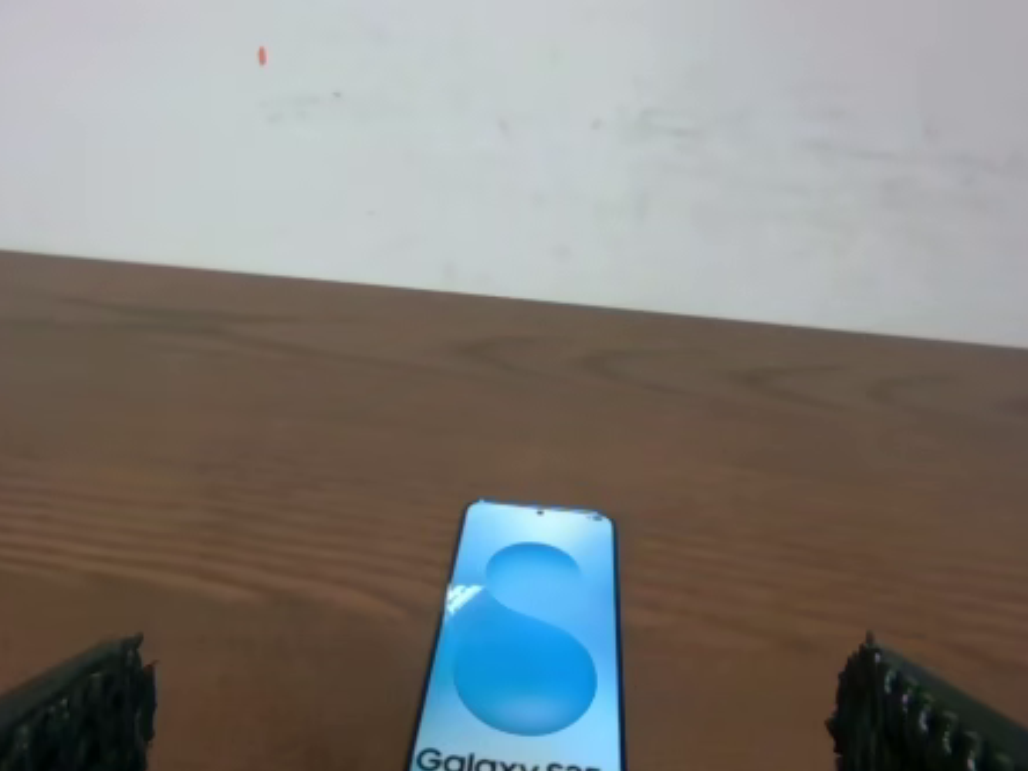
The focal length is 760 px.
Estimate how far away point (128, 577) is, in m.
0.325
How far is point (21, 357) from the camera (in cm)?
47.8
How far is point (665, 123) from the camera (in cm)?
54.6
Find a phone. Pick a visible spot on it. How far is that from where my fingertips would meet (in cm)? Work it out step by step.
Where the fingertips would meet: pixel (494, 684), depth ≈ 9.5 cm
Phone: pixel (519, 730), depth ≈ 26.7 cm
Ahead = object depth - fingertip depth = 26.7 - 9.5 = 17.2 cm
Right of the fingertips ≈ 0.7 cm
Down from the fingertips ≈ 7.7 cm
Total distance = √(ahead² + right² + down²) = √(17.2² + 0.7² + 7.7²) = 18.9 cm
